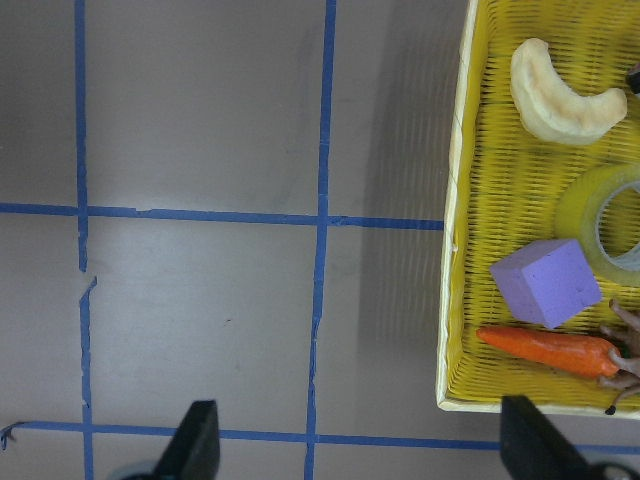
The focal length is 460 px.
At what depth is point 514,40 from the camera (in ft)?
1.441

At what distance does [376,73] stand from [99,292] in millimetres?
361

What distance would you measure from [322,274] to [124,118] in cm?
25.2

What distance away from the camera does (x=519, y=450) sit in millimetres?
133

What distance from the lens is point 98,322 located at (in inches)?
19.32

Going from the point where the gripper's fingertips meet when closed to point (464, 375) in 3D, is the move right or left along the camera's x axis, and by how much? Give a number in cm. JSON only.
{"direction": "right", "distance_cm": 12.6}

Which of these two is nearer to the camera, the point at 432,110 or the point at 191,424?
the point at 191,424

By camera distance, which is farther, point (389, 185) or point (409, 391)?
point (409, 391)

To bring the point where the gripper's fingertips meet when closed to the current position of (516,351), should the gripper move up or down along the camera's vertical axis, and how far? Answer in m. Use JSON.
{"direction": "down", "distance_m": 0.051}

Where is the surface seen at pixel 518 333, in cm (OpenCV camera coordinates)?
(19.5, 9.1, 45.8)

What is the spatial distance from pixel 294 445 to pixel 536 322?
0.284 m

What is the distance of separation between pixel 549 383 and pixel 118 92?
1.679ft

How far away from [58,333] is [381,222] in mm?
361

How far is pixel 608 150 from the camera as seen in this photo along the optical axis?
0.457 metres

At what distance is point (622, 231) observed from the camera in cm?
46.7

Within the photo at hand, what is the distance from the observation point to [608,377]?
0.449m

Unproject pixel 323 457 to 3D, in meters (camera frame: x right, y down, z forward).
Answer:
(0.002, 0.237, 0.509)

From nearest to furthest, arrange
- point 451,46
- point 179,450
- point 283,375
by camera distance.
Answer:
point 179,450
point 451,46
point 283,375

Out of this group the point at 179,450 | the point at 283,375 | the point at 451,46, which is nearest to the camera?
the point at 179,450

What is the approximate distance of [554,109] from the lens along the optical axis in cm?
40.8

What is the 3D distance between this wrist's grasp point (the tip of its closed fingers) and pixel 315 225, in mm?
322

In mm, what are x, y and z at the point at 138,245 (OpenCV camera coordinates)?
(-189, 4, 479)

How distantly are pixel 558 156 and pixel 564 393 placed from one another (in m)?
0.229

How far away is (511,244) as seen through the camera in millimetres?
466

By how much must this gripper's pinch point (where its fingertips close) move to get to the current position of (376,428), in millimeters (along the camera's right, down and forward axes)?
(48, 145, 343)

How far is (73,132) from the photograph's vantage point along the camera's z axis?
1.519 feet
